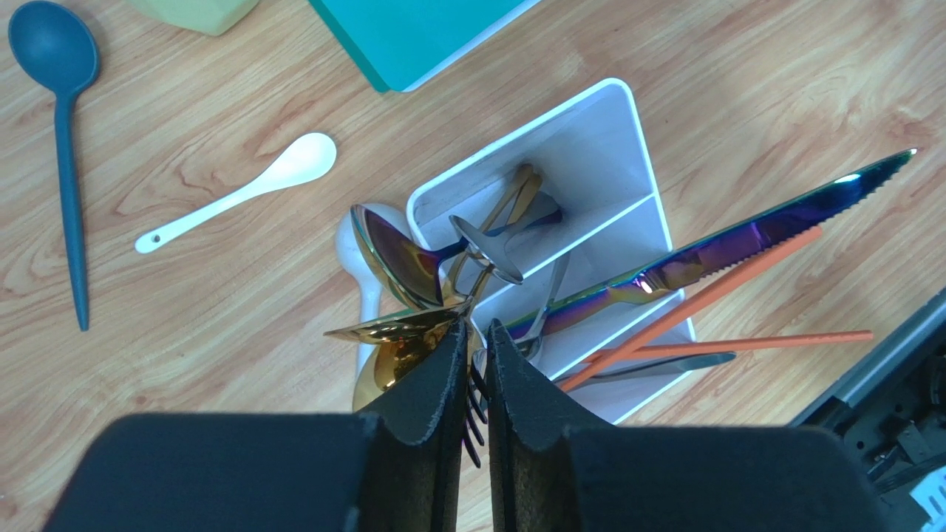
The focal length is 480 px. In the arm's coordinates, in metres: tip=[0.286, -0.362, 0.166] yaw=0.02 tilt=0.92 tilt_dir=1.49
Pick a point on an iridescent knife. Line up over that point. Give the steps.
Iridescent knife: pixel (717, 252)
Going straight down, the gripper lands at: (445, 308)
Gap right in the image: about 0.109 m
Gap up in the image: about 0.030 m
Image right, in the arm's axes = (cos(yaw), sin(yaw)) = (cos(0.02), sin(0.02)) = (1.000, 0.020)
Image up, in the arm's axes = (-sin(yaw), cos(yaw)) = (-0.020, 1.000)
Move = gap right * image right + gap up * image up = 0.109 * (1.000, 0.020) + 0.030 * (-0.020, 1.000) = (0.108, 0.032) m
New position = tip + move = (0.286, -0.362) + (0.108, 0.032) = (0.394, -0.330) m
Length of the move = sqrt(0.108^2 + 0.032^2) = 0.113 m
Lined up to begin with (within 0.02 m)? 0.113 >= 0.02, so no
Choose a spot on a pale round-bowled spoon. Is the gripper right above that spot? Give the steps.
Pale round-bowled spoon: pixel (304, 163)
Going straight down, the gripper lands at: (445, 308)
Gap right in the image: about -0.084 m
Gap up in the image: about 0.085 m
Image right, in the arm's axes = (cos(yaw), sin(yaw)) = (cos(0.02), sin(0.02)) = (1.000, 0.020)
Image up, in the arm's axes = (-sin(yaw), cos(yaw)) = (-0.020, 1.000)
Move = gap right * image right + gap up * image up = -0.084 * (1.000, 0.020) + 0.085 * (-0.020, 1.000) = (-0.086, 0.083) m
New position = tip + move = (0.286, -0.362) + (-0.086, 0.083) = (0.200, -0.279) m
Length of the move = sqrt((-0.086)^2 + 0.083^2) = 0.120 m
Lined up (within 0.02 m)? 0.120 >= 0.02, so no
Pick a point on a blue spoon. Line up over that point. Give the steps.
Blue spoon: pixel (54, 49)
Going straight down, the gripper lands at: (445, 308)
Gap right in the image: about -0.212 m
Gap up in the image: about 0.138 m
Image right, in the arm's axes = (cos(yaw), sin(yaw)) = (cos(0.02), sin(0.02)) = (1.000, 0.020)
Image up, in the arm's axes = (-sin(yaw), cos(yaw)) = (-0.020, 1.000)
Move = gap right * image right + gap up * image up = -0.212 * (1.000, 0.020) + 0.138 * (-0.020, 1.000) = (-0.215, 0.134) m
New position = tip + move = (0.286, -0.362) + (-0.215, 0.134) = (0.071, -0.228) m
Length of the move = sqrt((-0.215)^2 + 0.134^2) = 0.253 m
Lined up to begin with (within 0.02 m)? 0.253 >= 0.02, so no
